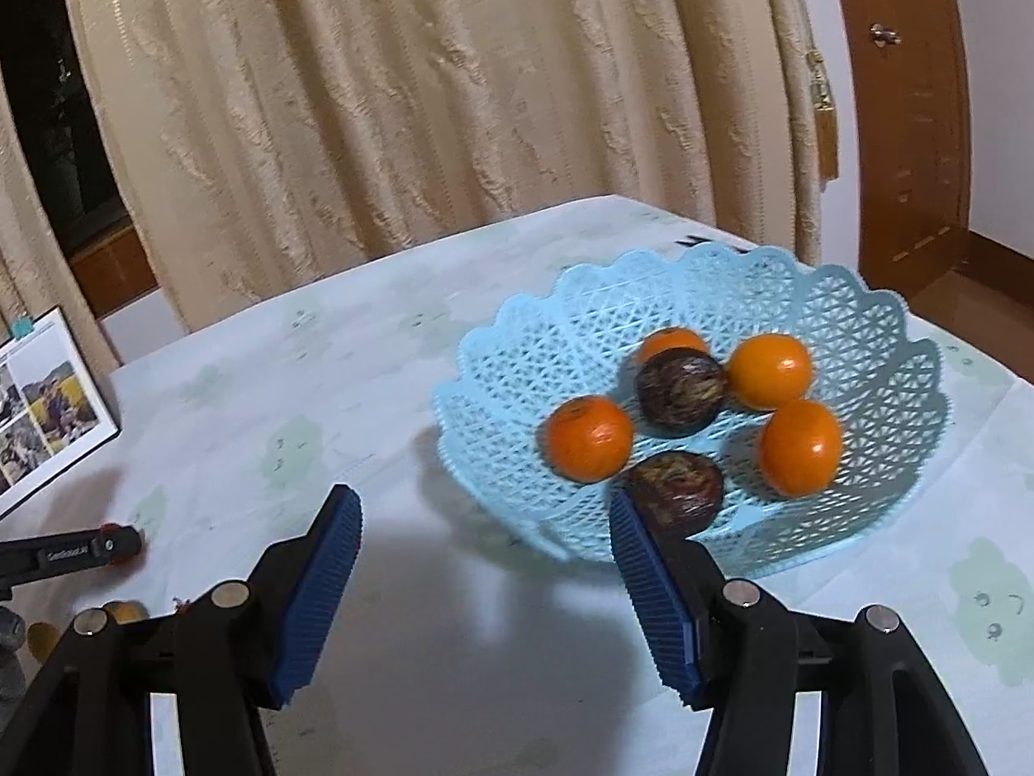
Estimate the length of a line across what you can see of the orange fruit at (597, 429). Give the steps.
True size: about 3.7 cm
Opposite edges: (556, 471), (620, 407)
Size in the image = sqrt((620 - 556)^2 + (471 - 407)^2) = 91 px
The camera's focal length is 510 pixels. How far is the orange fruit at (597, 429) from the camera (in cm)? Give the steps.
Distance from the camera = focal length * true size / size in the image = 510 * 3.7 / 91 = 20.7 cm
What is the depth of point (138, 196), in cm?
54.8
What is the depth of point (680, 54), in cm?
66.1
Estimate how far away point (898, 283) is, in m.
1.319
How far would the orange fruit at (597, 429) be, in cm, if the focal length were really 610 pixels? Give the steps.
Distance from the camera = focal length * true size / size in the image = 610 * 3.7 / 91 = 24.8 cm
